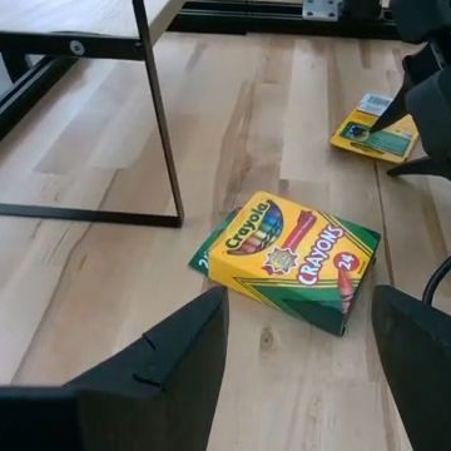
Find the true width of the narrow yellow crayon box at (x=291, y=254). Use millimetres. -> That'd be about 96 mm.
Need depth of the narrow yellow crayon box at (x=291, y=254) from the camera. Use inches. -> It's roughly 10.4 in from the lens.
